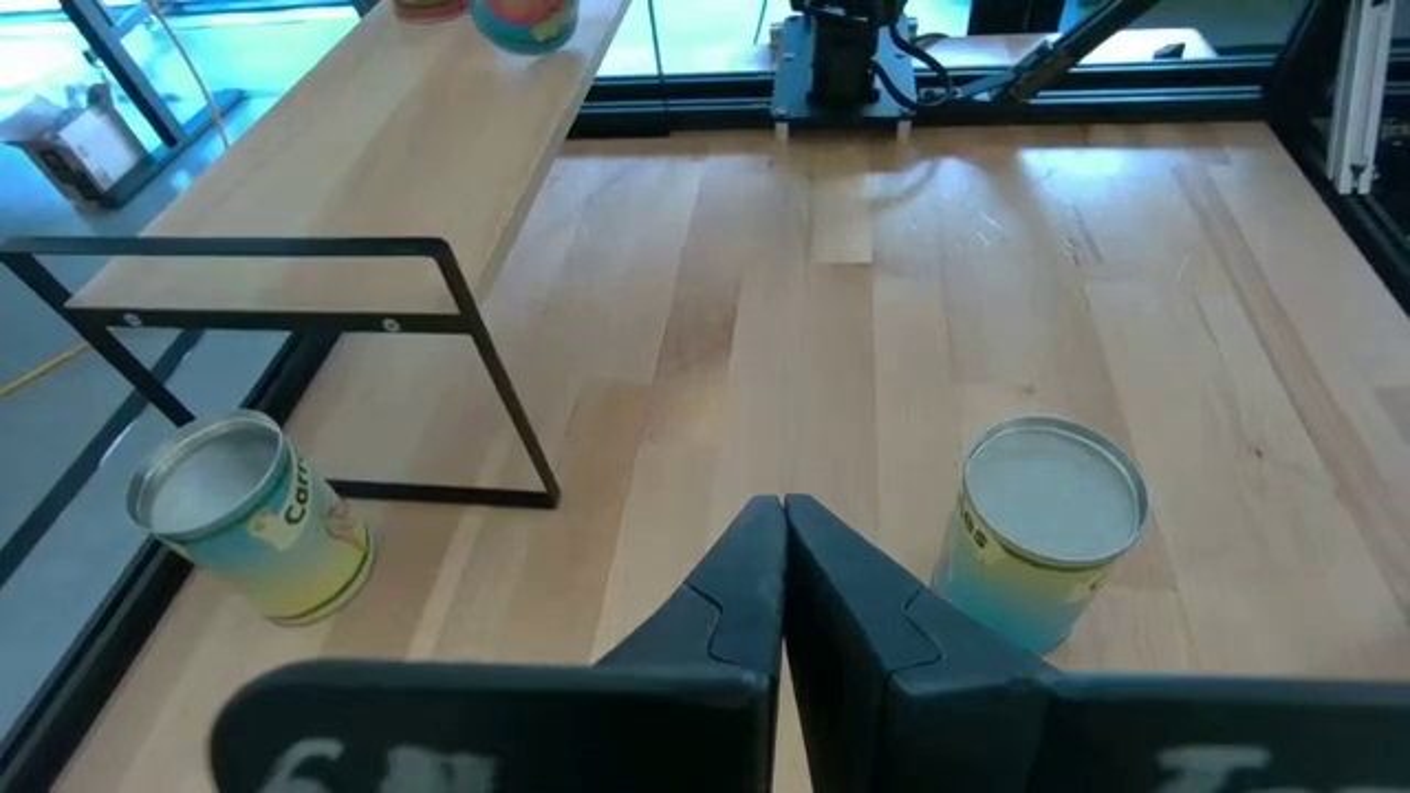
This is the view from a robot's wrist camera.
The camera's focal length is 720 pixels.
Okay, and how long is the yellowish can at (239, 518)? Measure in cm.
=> 11.4 cm
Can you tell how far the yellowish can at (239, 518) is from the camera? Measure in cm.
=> 30.7 cm
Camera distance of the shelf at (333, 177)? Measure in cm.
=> 37.8 cm
